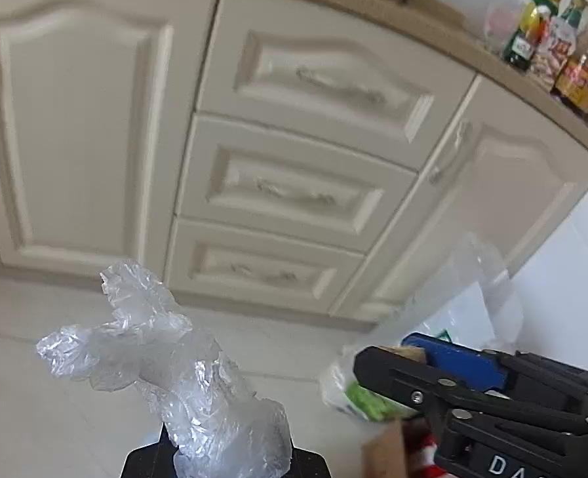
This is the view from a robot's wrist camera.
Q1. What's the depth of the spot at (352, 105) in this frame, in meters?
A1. It's roughly 0.691m from the lens.

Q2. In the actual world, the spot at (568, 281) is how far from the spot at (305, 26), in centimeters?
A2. I'd say 80.6cm.

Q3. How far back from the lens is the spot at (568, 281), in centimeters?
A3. It's about 85.6cm away.

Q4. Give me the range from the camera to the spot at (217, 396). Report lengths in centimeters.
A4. 8.8cm, roughly.

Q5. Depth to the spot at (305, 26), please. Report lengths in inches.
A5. The depth is 23.1in.

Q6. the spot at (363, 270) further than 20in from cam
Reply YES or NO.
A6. YES.

